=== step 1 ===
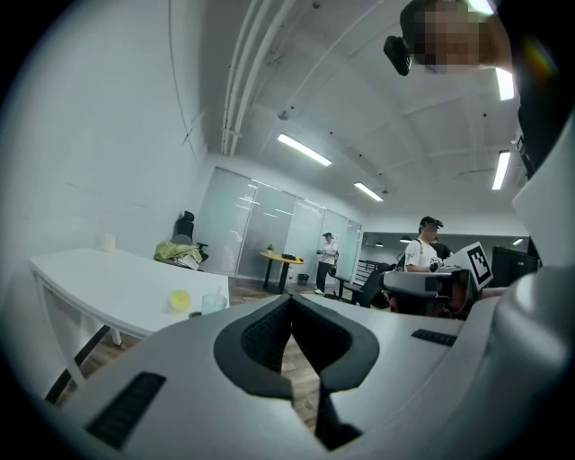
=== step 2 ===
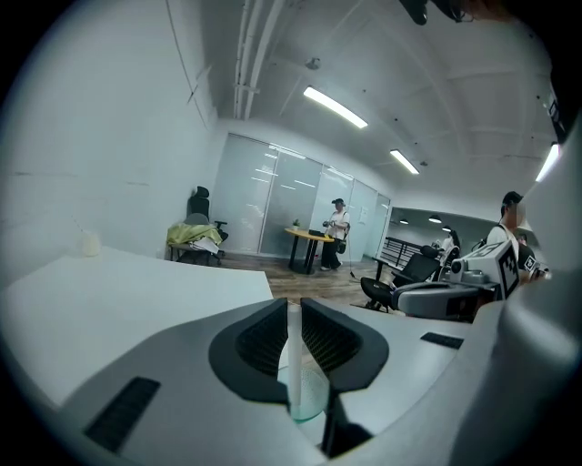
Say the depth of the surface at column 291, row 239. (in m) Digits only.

2.89

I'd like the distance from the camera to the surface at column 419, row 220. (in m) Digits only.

4.12

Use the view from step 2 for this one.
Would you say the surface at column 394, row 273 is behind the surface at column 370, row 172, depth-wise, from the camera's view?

No.

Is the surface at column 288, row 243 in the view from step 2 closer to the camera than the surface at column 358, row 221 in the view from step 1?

Yes.

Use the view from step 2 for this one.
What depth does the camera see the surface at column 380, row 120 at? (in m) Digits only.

2.01

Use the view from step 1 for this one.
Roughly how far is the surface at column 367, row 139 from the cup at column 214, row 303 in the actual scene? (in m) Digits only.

3.58

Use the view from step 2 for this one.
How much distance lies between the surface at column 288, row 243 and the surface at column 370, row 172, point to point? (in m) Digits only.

3.03

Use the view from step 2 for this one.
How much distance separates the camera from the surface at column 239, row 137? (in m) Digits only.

2.13

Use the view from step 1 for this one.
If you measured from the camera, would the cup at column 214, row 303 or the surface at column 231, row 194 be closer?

cup at column 214, row 303

